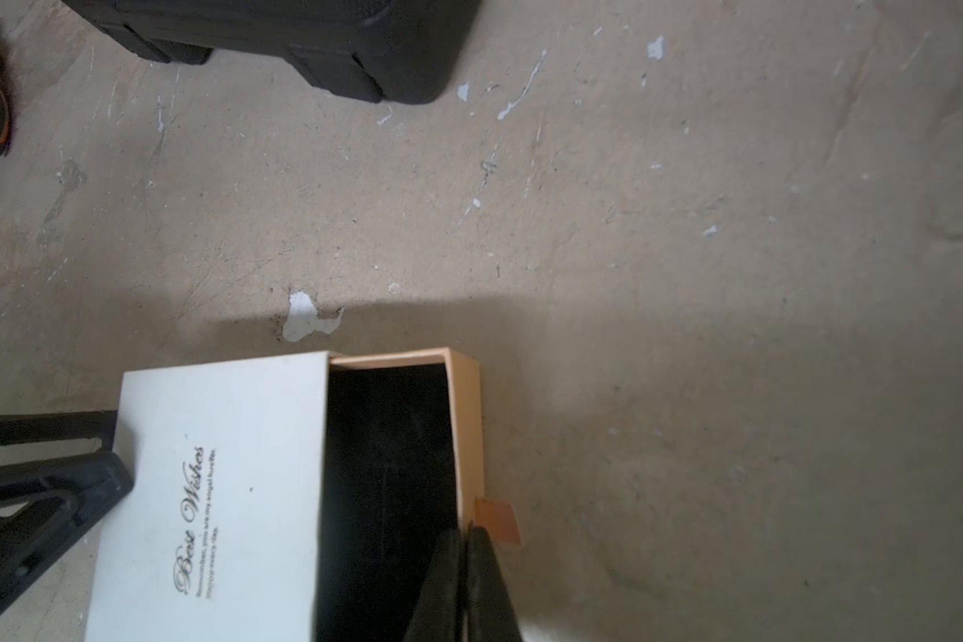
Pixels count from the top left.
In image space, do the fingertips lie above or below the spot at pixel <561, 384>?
below

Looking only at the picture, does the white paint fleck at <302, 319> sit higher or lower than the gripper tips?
higher

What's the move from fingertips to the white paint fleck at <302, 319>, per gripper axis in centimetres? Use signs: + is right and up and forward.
(-6.9, 2.1, 8.6)

